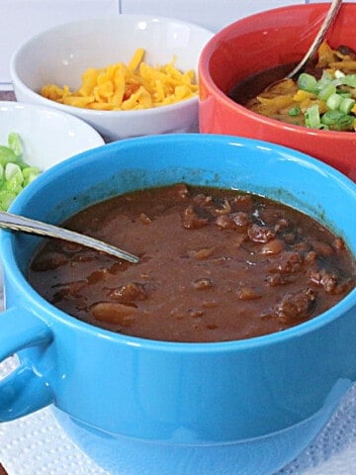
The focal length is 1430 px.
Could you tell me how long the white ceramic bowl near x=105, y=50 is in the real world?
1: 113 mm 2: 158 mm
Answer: 1
